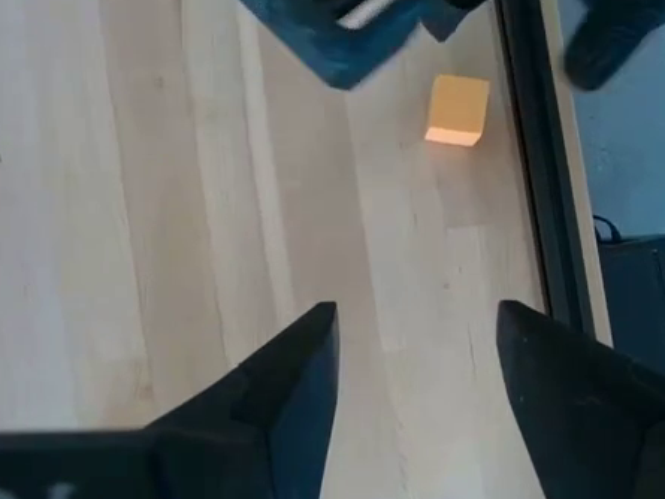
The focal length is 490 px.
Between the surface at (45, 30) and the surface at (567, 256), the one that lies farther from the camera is the surface at (45, 30).
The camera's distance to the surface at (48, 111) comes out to 31 cm.
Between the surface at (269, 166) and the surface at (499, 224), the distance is 14 cm.
